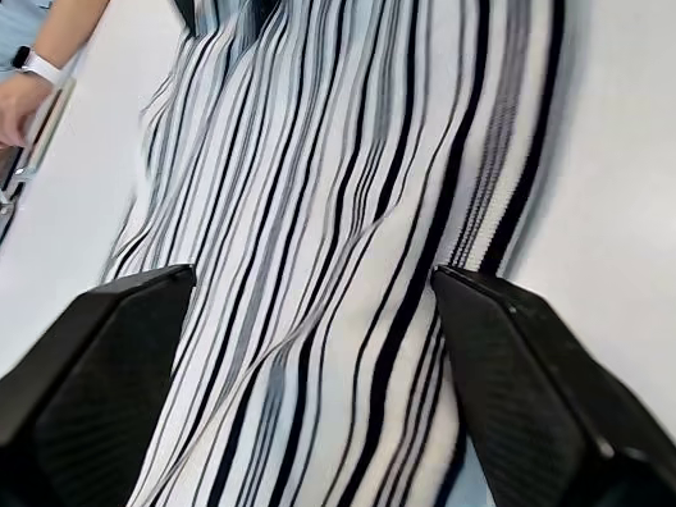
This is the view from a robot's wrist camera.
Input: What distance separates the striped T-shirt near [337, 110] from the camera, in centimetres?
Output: 16.0 cm
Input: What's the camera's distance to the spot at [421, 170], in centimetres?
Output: 11.8 cm
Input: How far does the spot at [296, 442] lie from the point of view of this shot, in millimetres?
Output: 109 mm
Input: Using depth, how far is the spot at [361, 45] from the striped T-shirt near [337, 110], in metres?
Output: 0.030 m
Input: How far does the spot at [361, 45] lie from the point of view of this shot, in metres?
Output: 0.164 m
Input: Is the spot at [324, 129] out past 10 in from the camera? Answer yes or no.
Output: no
